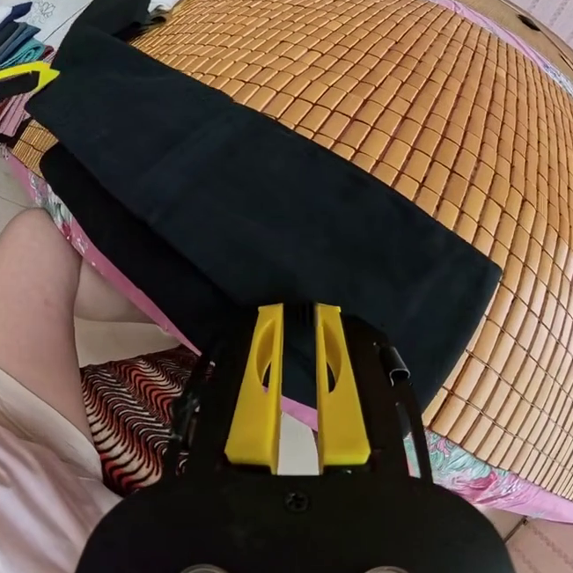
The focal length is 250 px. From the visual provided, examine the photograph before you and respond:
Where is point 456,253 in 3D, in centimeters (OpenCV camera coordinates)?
(13.3, -2.9, 16.6)

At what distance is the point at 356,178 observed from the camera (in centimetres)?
19.0

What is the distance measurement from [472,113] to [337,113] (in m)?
0.182

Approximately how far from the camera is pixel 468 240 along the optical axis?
19.0cm

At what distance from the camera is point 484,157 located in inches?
7.83

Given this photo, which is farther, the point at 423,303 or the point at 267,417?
the point at 423,303

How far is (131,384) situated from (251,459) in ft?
1.218

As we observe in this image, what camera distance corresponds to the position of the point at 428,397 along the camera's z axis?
0.151 meters

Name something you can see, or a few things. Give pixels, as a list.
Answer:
- bamboo mat (421, 78)

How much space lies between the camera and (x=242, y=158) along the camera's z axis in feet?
0.651

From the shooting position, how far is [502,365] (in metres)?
0.171

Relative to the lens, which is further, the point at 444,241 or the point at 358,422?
the point at 444,241

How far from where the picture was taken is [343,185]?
0.622 ft

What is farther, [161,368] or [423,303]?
[161,368]

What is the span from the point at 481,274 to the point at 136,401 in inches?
17.14

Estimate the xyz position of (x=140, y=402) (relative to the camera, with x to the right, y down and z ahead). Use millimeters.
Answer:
(-216, 164, 301)

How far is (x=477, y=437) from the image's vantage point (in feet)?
0.538

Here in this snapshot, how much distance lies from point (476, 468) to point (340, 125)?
38.4cm
